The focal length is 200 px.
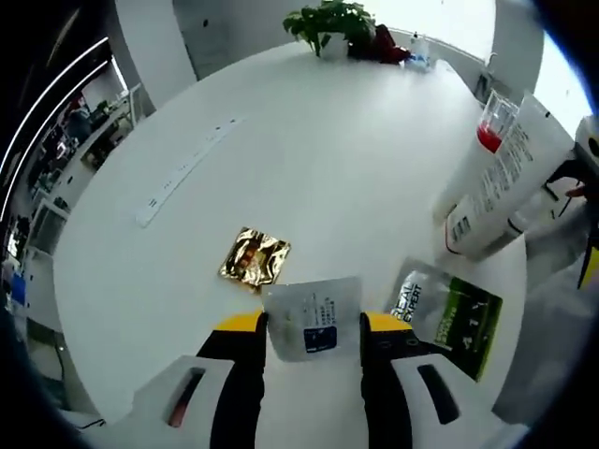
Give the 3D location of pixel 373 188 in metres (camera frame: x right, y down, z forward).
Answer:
(0.088, -0.046, 0.235)

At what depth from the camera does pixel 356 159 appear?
0.865ft

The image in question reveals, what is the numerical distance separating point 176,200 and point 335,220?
241 mm

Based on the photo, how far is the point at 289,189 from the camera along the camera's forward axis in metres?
0.25

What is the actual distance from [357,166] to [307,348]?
0.23 meters

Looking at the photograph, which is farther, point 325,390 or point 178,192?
point 178,192

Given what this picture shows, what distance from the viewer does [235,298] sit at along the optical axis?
18.4cm

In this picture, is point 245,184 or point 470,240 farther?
point 245,184

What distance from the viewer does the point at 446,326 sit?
140mm

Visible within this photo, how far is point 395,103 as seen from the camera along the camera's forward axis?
0.35 m

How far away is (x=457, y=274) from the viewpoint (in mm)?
168

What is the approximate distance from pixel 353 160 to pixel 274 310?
0.22m

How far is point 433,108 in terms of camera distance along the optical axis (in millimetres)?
350

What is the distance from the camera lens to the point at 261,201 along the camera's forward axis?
0.795 feet

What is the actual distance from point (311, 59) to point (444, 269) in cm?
85.7

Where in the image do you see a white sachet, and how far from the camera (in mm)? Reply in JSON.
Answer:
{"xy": [312, 317], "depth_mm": 112}

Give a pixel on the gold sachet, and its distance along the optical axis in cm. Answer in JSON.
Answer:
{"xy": [255, 256], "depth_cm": 20.5}

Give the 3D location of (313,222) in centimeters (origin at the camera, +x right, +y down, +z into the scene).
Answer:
(1.0, -0.3, 22.0)

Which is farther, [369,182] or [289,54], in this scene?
[289,54]
